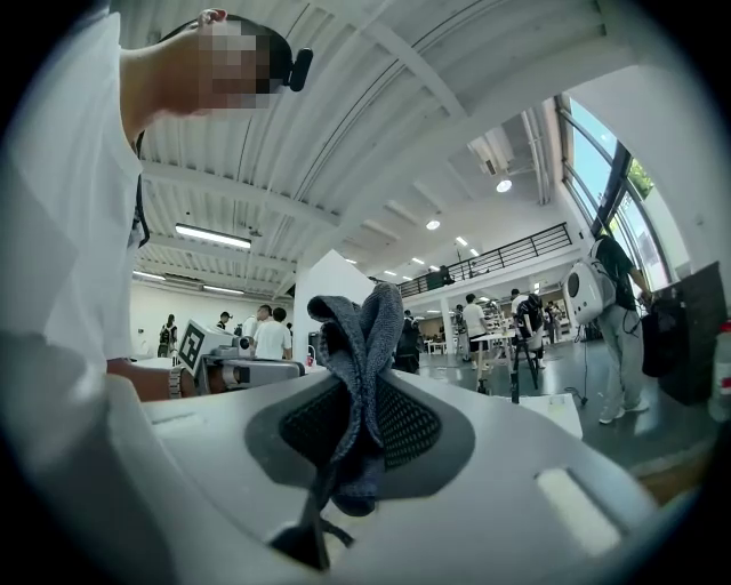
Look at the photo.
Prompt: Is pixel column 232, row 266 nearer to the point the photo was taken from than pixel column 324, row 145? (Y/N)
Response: N

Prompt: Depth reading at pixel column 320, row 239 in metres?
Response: about 2.78 meters

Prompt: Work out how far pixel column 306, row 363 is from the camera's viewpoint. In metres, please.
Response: about 2.78 meters

